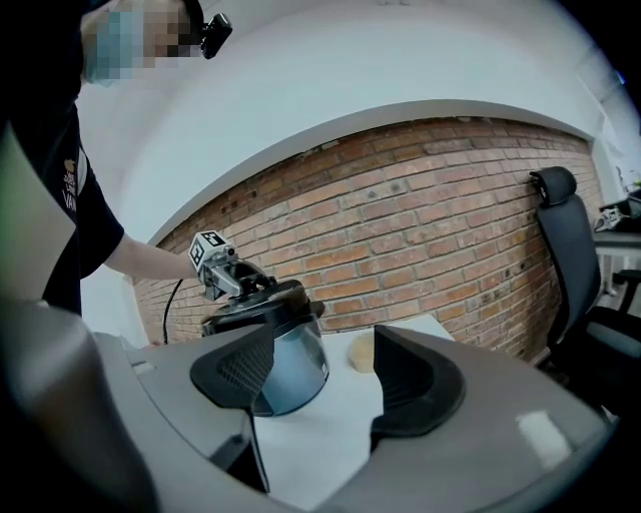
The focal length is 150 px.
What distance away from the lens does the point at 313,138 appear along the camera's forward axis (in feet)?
1.45

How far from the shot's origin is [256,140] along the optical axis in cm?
42.7

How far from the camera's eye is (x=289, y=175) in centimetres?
55.7

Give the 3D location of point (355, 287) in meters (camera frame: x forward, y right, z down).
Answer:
(0.513, 0.113, 0.118)

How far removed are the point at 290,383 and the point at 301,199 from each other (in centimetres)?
54.3

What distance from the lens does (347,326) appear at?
0.52 m

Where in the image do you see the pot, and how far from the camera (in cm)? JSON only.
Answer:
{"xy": [285, 366], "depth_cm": 21.5}

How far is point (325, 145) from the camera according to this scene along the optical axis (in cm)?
51.7

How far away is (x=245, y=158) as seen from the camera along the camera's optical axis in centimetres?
44.2

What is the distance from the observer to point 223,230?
65.0cm

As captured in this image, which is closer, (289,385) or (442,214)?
(289,385)

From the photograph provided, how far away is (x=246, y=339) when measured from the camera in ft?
0.21

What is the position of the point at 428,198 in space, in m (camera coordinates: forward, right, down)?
(0.442, 0.363, -0.187)

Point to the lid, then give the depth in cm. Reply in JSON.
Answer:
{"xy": [262, 302], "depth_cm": 24.8}

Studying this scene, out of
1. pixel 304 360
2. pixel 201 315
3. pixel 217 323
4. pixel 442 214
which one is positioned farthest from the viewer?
pixel 201 315

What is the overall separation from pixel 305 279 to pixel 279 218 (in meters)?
0.25

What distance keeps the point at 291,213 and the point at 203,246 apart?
0.34 meters

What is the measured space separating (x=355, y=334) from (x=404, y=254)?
1.058 ft

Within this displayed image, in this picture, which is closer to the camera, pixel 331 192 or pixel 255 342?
pixel 255 342
